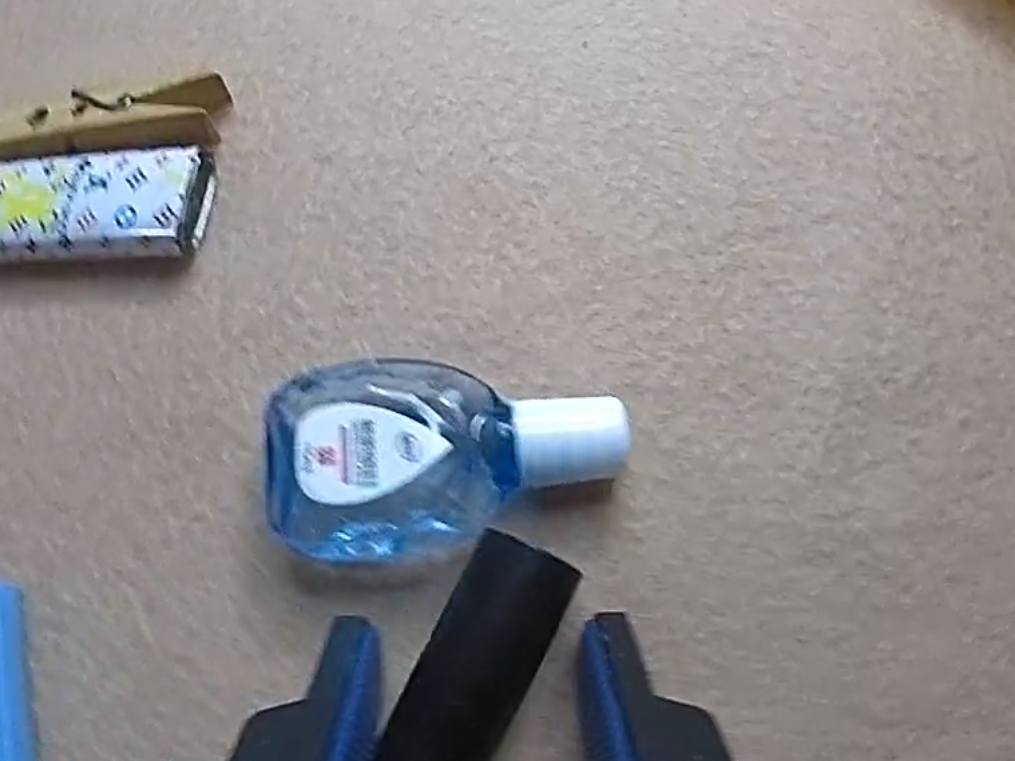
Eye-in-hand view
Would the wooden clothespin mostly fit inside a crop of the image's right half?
no
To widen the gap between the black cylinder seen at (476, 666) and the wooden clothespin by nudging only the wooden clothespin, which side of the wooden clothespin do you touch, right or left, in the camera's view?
right
